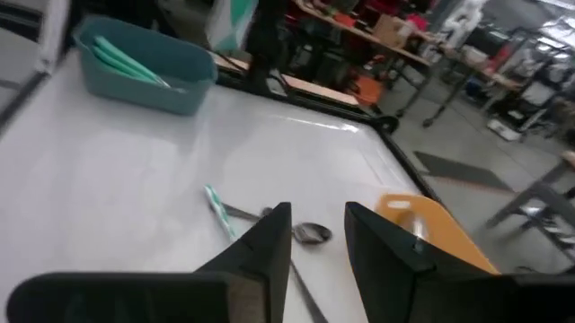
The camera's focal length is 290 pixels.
**How far forward, along the gripper's axis, is the silver spoon at (x=305, y=232) from the tips of the jaws?**
0.24 m

**Please tell me how far I should go up or down in the end effector's frame to center on the silver spoon at (x=305, y=232).**
down 0.17 m

